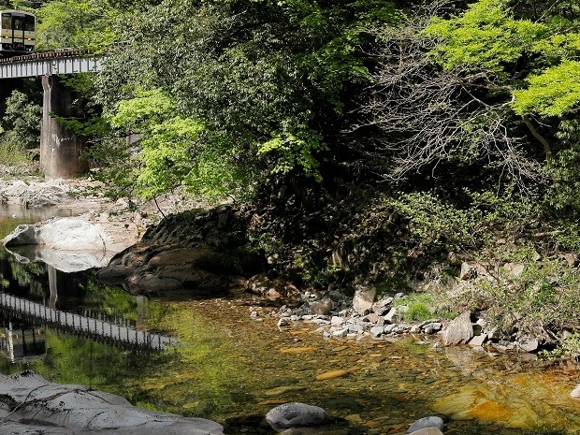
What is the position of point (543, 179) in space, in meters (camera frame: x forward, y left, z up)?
(14.71, -4.73, 0.72)

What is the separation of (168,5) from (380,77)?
17.6ft

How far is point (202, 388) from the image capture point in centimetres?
1174

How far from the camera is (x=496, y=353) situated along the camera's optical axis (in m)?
12.8

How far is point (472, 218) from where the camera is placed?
48.4 ft

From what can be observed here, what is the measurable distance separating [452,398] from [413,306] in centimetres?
414

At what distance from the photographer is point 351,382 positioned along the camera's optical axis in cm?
1168

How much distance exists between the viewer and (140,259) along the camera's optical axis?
840 inches

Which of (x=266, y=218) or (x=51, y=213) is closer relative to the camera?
(x=266, y=218)

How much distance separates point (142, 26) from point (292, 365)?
9.53m

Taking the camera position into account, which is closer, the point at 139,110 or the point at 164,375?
the point at 164,375

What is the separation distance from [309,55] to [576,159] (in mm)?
5734

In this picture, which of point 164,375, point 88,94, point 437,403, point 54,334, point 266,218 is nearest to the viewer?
point 437,403

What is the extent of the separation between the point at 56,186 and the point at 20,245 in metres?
12.5

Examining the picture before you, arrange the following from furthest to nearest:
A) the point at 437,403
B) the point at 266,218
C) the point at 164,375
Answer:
the point at 266,218 > the point at 164,375 > the point at 437,403

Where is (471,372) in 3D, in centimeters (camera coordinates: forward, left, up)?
(1198, -276, -236)

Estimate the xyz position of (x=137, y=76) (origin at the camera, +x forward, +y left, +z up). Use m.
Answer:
(18.96, 3.42, 3.21)

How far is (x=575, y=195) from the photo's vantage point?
14.0m

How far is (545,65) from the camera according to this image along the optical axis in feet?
48.7

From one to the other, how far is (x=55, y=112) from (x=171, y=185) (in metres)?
22.4

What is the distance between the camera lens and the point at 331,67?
636 inches

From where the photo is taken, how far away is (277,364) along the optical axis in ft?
42.0

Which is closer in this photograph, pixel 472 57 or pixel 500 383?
pixel 500 383
